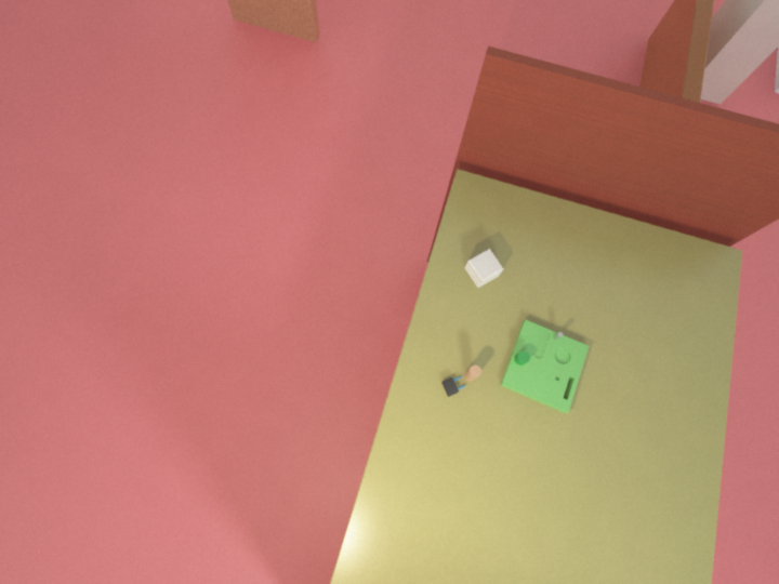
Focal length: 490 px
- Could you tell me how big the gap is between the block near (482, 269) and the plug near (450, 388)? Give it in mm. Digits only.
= 201
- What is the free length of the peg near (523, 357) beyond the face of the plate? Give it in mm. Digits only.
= 26
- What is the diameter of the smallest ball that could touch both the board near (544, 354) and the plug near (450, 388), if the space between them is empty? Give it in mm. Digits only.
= 74
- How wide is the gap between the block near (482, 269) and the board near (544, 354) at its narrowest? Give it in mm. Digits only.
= 112
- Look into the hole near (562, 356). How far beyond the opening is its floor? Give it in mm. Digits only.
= 7
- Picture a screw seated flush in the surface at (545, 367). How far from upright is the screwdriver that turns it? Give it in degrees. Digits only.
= 0
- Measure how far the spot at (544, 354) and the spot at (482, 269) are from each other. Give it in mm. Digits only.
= 219
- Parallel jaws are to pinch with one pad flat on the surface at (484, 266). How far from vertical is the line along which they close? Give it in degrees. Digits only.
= 0
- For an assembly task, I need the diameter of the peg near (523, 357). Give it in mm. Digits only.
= 25
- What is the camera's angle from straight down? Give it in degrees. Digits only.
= 18
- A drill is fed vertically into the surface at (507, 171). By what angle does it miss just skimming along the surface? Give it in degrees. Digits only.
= 0
